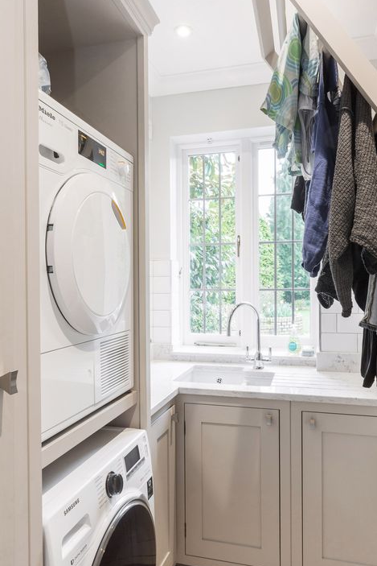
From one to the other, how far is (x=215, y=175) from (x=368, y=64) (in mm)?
2047

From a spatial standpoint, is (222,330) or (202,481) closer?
(202,481)

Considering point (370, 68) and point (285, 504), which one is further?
point (285, 504)

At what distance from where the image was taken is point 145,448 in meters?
1.45

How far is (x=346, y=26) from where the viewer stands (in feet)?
7.39

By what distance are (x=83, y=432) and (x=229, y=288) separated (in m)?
1.92

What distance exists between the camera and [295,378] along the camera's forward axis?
2.26 m

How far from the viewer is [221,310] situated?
9.86 feet

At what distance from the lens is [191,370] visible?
260cm

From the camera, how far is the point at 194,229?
3.07 metres

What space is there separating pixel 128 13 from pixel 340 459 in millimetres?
1829

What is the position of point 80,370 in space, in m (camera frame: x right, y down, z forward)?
(-0.28, 0.23, 1.17)

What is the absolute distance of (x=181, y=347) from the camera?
3.01 meters

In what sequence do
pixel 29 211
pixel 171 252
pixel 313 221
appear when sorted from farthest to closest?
pixel 171 252
pixel 313 221
pixel 29 211

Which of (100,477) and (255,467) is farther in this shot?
(255,467)

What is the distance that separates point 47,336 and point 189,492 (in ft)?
4.37

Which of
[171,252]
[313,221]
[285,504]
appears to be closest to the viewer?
[313,221]

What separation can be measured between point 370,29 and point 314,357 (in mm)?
1792

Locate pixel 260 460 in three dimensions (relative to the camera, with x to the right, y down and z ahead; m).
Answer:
(0.32, 0.77, 1.90)

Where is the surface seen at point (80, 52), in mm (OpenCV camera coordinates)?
(-389, -831, 1605)

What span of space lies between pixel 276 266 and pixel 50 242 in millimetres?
2100

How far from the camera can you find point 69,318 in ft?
3.55

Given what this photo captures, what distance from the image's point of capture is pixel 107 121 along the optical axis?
1560mm
